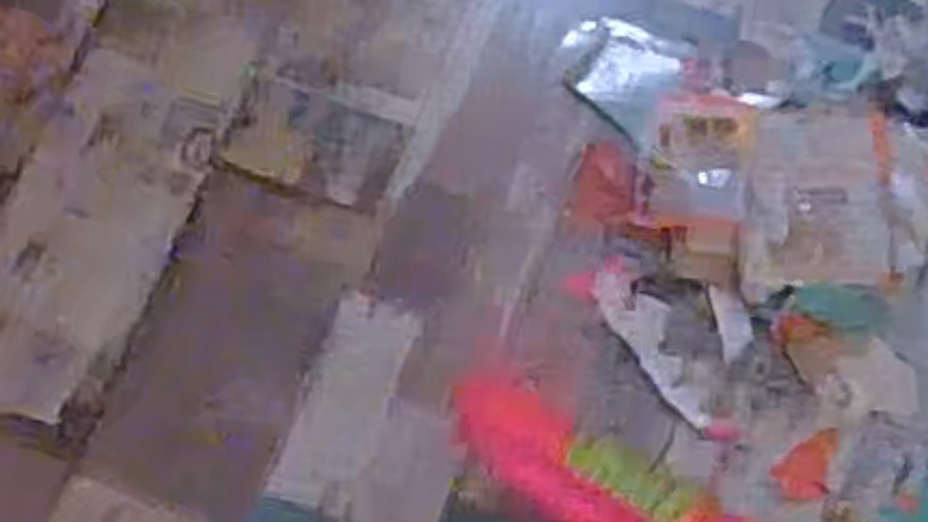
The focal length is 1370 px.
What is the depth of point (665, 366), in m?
1.319
